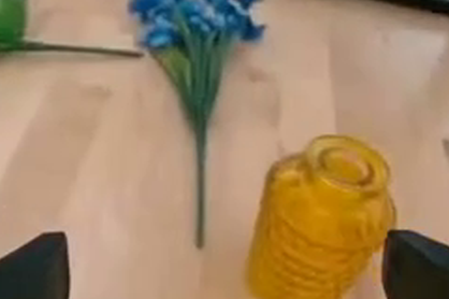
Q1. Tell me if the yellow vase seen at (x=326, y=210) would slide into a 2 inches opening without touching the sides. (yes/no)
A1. no

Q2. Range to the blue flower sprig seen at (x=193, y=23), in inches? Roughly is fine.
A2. 22

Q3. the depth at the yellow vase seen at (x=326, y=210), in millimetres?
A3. 309

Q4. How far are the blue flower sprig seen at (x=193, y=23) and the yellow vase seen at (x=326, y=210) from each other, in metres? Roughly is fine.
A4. 0.29

